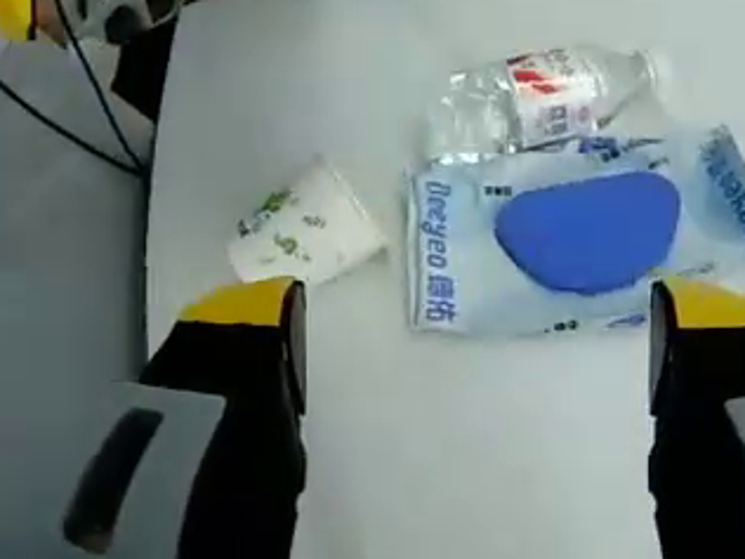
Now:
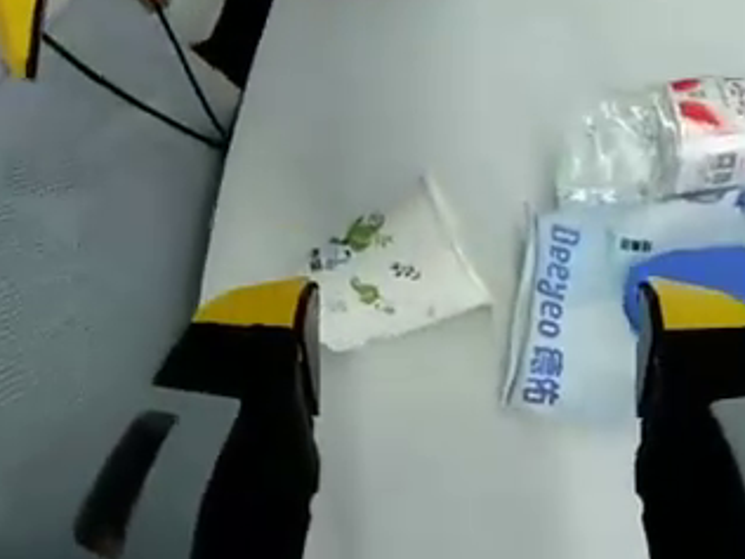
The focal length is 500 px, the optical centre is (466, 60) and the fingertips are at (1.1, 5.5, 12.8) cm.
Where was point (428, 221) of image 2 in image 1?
[328, 183]
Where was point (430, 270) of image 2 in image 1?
[333, 217]
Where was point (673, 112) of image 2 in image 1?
[509, 80]
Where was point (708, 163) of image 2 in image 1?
[543, 117]
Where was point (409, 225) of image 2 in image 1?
[313, 188]
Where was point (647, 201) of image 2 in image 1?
[502, 156]
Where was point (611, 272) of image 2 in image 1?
[481, 212]
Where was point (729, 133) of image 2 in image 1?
[556, 90]
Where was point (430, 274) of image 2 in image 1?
[333, 221]
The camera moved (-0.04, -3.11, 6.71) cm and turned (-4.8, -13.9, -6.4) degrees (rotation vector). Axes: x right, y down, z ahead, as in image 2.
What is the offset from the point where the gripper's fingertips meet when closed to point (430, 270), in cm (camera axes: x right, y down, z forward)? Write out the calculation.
Match in image 1: (333, 217)
Lens distortion: small
With the camera's turn undone = (333, 217) rotated by (4.8, 13.9, 6.4) degrees = (445, 159)
Disparity in y = 159 - 270 = -111 px
Pixels from centre = 159 - 60 = 99 px
Depth = (focal length * move down - pixels from centre * move ahead) / disparity = (500 * (-3.11) - 99 * 6.71) / (-111) = (-1555 - 664.29) / (-111) = -2219.29 / (-111) = 20.0 cm
Right of the camera ≈ -1.5 cm
Down from the camera ≈ 9.0 cm
From the fingertips = (right, down, depth) - fingertips = (-1.5, 9.0, 20.0) - (1.1, 5.5, 12.8) = (-2.6, 3.5, 7.2) cm
Between the fingers? no
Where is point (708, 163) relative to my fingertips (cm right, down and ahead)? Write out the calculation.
Match in image 1: (543, 117)
Lens distortion: too large to triangulate
Depth by eye ≈ 21.9 cm
Right of the camera ≈ 11.8 cm
Down from the camera ≈ 5.0 cm
From the fingertips = (right, down, depth) - fingertips = (11.8, 5.0, 21.9) - (1.1, 5.5, 12.8) = (10.7, -0.5, 9.1) cm
Between the fingers? no
